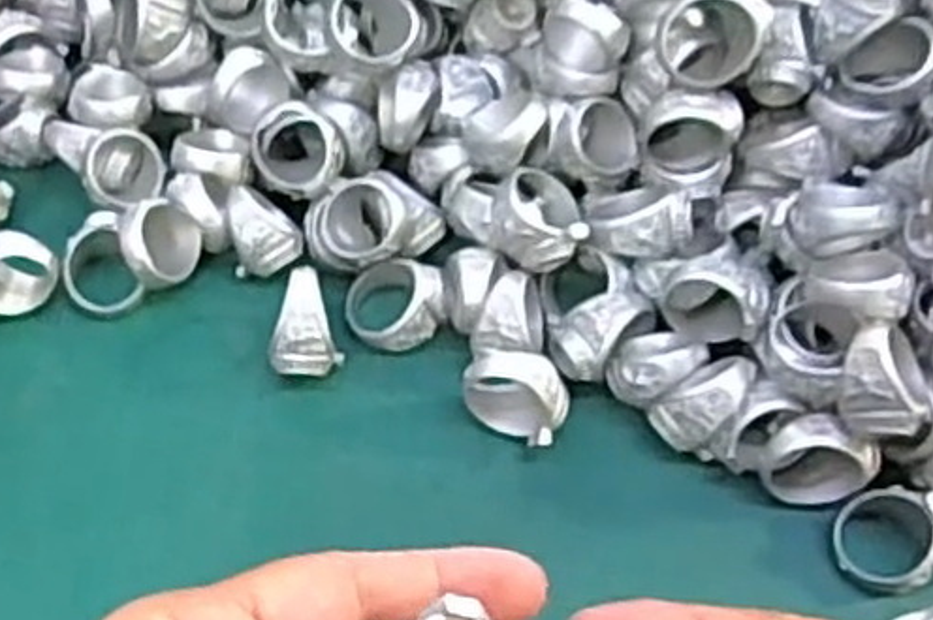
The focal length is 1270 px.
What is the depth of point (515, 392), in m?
0.335
